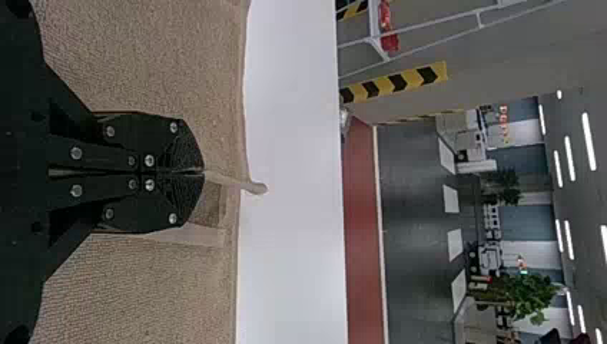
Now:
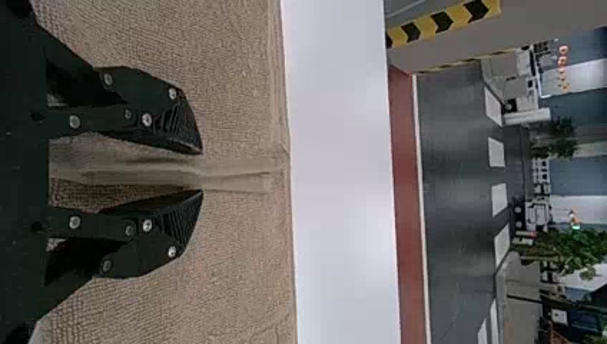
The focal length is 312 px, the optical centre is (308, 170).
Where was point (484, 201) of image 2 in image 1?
[441, 246]
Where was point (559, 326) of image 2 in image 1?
out of view
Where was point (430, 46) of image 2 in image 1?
[388, 103]
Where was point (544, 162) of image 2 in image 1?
[494, 209]
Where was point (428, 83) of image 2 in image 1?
[387, 134]
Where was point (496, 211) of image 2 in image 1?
[452, 256]
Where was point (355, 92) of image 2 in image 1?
[308, 163]
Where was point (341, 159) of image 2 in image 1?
[292, 228]
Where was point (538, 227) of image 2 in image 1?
[491, 271]
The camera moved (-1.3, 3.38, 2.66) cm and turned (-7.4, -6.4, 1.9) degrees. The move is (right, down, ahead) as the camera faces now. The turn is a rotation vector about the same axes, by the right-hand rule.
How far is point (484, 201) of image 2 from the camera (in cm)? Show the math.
Same point in image 1: (441, 246)
Lens distortion: small
Without the rotation = (441, 246) rotated by (7.4, 6.4, -1.9) degrees = (483, 202)
Parallax in x = 483 − 484 = -1 px, too small to triangulate
Depth ≈ 523.3 cm
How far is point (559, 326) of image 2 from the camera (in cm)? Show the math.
Same point in image 1: out of view, so can't triangulate
Depth ≈ 1067.3 cm
